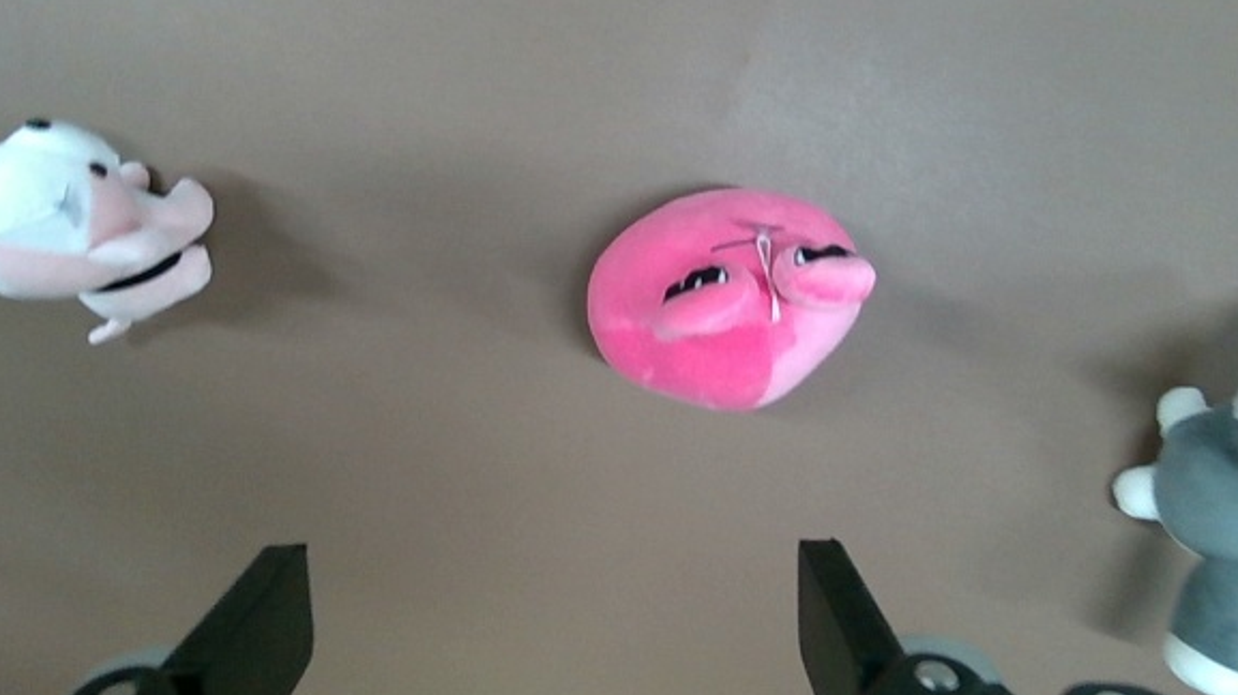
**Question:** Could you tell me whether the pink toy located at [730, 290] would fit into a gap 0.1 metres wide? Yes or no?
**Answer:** No.

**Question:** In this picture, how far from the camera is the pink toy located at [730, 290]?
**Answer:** 45.8 centimetres.

